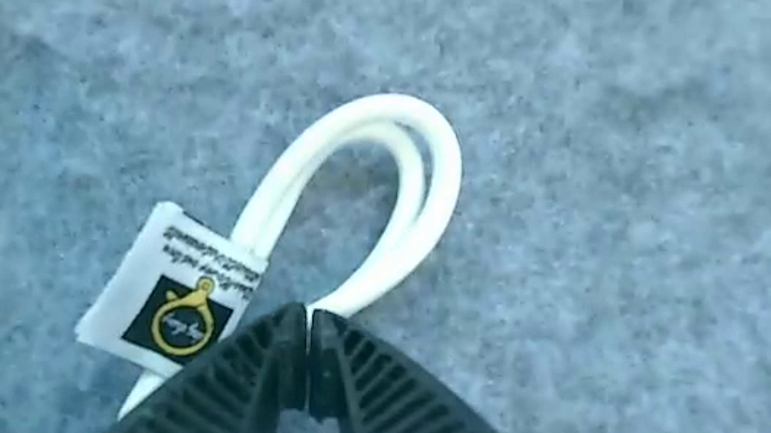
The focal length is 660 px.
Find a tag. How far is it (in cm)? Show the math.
Position in the image: (178, 295)
Endpoints: (134, 362), (213, 233)
Span in pixels = sqrt((213 - 134)^2 + (362 - 233)^2) = 151 px
True span ≈ 2.7 cm
Distance from the camera = focal length * true span / span in pixels = 660 * 2.7 / 151 = 11.8 cm
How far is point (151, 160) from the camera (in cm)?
14.6
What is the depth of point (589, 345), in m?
0.130
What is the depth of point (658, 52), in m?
0.145
